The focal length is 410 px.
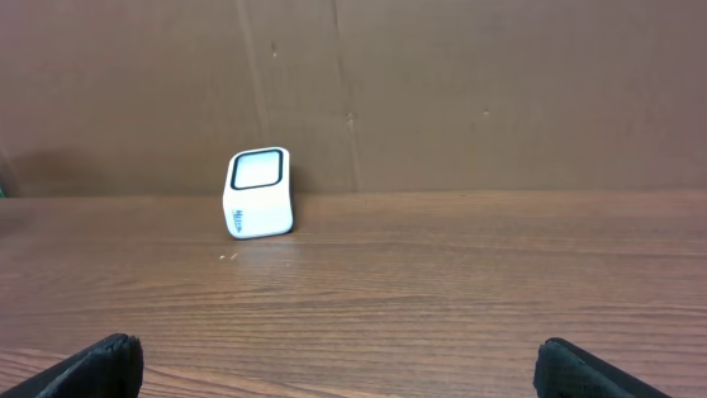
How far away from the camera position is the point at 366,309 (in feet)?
1.29

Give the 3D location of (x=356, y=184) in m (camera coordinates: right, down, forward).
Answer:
(0.005, -0.023, 0.654)

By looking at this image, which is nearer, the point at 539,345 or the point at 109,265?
the point at 539,345

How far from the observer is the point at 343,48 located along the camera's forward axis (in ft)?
1.87

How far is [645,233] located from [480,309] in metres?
0.23

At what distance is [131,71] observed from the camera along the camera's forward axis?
0.68 meters

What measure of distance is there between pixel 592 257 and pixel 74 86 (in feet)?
2.79

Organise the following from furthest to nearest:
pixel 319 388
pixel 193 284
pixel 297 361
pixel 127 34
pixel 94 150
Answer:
pixel 94 150, pixel 127 34, pixel 193 284, pixel 297 361, pixel 319 388

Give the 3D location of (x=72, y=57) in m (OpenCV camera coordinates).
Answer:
(-0.489, -0.246, 0.699)

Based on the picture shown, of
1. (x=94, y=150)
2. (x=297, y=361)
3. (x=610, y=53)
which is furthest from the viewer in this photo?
(x=94, y=150)

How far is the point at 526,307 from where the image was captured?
37.1 cm

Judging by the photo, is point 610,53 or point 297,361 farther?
point 610,53

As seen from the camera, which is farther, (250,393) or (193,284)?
(193,284)

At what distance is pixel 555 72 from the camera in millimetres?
522

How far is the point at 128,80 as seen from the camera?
0.68 meters

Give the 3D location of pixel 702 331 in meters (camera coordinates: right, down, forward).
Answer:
(0.273, 0.104, 0.326)

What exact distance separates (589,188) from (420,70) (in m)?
0.28

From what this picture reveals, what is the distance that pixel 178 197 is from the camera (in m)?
0.73

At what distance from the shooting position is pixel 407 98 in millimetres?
578

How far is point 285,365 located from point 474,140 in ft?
1.30

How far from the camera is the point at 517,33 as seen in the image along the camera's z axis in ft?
1.68

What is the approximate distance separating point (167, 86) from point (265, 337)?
1.591 ft

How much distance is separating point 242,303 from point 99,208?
0.47 meters
